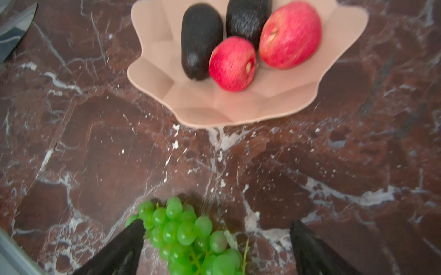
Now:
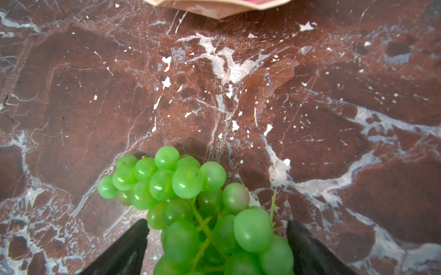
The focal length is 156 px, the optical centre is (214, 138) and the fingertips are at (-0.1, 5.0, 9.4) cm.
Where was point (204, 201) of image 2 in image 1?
[197, 243]
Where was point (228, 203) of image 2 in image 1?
[212, 247]
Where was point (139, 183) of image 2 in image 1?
[155, 229]
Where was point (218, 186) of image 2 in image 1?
[206, 235]
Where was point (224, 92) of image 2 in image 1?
[216, 157]
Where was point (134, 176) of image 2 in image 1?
[151, 221]
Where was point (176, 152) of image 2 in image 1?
[180, 206]
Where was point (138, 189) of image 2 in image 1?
[155, 234]
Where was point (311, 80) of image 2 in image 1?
[277, 153]
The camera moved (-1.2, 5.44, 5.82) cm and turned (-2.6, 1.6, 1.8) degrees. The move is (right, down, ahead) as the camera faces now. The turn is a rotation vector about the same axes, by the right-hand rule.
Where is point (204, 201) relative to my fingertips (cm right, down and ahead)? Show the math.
In image 1: (197, 243)
Lens distortion: small, but non-square pixels can throw off triangulation
Depth by eye ~ 9.8 cm
Right of the camera ~ -0.6 cm
Down from the camera ~ 3.7 cm
Offset = (right, down, depth) - fingertips = (-0.6, 3.7, 9.8) - (-0.1, 5.0, 9.4) = (-0.5, -1.3, 0.4) cm
Between the fingers? maybe
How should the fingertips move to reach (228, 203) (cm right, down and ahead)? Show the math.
In image 1: (212, 247)
Lens distortion: small, but non-square pixels can throw off triangulation
Depth by eye ~ 9.6 cm
Right of the camera ~ 0.8 cm
Down from the camera ~ 3.8 cm
Offset = (right, down, depth) - fingertips = (0.8, 3.8, 9.6) - (-0.1, 5.0, 9.4) = (0.9, -1.2, 0.2) cm
Between the fingers? maybe
